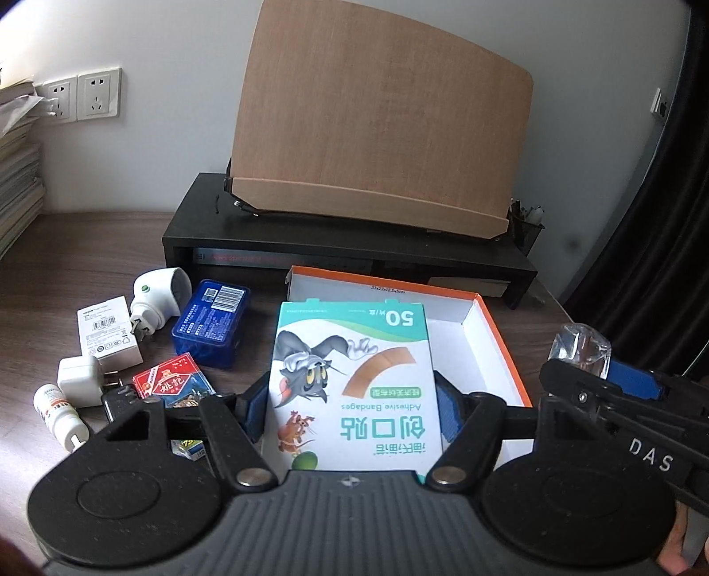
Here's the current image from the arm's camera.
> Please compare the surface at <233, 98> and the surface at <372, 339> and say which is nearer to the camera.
the surface at <372, 339>
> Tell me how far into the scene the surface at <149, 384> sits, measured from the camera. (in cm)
24cm
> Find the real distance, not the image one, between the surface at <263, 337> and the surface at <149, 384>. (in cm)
13cm
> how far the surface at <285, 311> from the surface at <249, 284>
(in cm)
26cm
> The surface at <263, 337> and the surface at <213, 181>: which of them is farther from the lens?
the surface at <213, 181>
